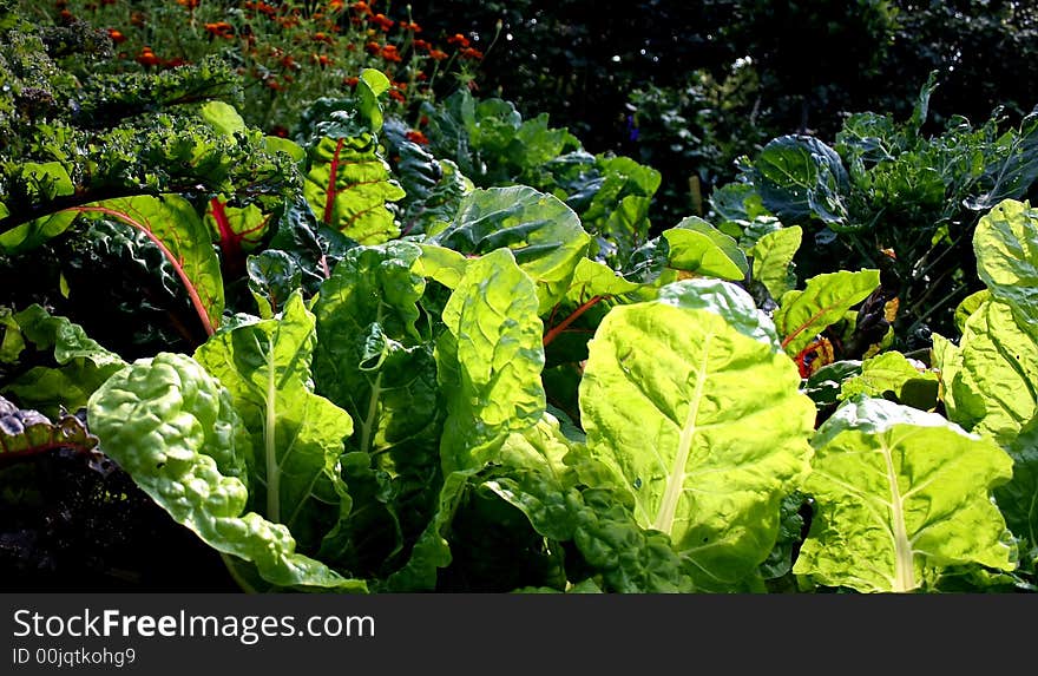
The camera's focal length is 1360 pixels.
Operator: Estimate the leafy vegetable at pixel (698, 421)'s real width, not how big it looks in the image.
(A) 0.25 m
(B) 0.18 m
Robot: B
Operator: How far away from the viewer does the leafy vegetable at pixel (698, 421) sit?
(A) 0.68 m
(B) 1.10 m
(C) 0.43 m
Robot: B
